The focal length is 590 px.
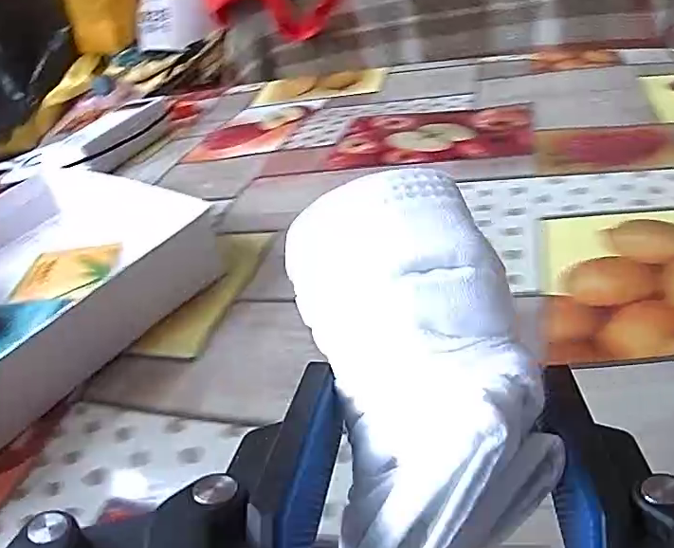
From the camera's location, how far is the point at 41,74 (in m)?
1.005

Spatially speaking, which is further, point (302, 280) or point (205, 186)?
point (205, 186)

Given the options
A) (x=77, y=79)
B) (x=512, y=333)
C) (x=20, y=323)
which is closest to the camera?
(x=512, y=333)

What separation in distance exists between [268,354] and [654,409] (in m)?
0.167

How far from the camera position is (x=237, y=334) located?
0.286m

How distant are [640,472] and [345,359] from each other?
5.8 centimetres

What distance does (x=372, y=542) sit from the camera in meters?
0.085

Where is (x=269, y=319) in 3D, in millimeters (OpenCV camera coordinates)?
(-34, 23, 292)

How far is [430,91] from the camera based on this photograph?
21.75 inches

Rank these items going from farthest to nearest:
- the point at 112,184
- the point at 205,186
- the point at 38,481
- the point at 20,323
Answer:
the point at 205,186
the point at 112,184
the point at 20,323
the point at 38,481

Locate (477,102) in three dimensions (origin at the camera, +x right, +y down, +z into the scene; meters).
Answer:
(0.123, -0.153, 0.497)

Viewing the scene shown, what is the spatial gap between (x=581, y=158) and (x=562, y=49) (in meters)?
0.307

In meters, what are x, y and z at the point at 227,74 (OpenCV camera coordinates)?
(-0.180, -0.306, 0.869)

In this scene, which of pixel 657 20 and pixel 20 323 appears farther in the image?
pixel 657 20

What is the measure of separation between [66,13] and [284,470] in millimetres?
1162

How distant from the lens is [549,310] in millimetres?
249

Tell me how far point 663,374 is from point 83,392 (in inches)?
10.31

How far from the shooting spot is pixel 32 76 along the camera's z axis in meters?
1.010

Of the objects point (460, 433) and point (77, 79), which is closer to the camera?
point (460, 433)

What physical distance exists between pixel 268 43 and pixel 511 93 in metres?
0.445

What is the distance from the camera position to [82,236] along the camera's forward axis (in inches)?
16.44

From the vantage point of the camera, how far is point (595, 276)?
258 millimetres

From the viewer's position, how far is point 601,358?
0.703 feet
